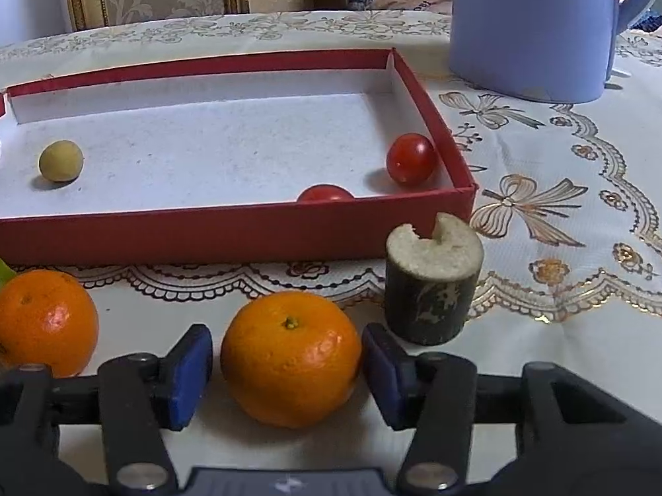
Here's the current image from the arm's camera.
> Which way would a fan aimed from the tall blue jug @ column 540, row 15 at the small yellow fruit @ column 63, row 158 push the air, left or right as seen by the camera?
left
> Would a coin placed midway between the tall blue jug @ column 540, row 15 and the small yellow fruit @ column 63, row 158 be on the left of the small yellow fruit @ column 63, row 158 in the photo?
no
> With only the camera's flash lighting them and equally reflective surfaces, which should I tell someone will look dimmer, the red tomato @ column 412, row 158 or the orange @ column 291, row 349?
the red tomato
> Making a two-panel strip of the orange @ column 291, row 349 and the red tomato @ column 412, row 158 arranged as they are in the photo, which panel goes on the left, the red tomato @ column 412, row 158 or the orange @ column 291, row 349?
the orange
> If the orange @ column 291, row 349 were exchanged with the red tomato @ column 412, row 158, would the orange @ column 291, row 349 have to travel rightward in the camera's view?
yes
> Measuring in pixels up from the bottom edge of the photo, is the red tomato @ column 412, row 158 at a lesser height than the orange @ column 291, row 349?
no
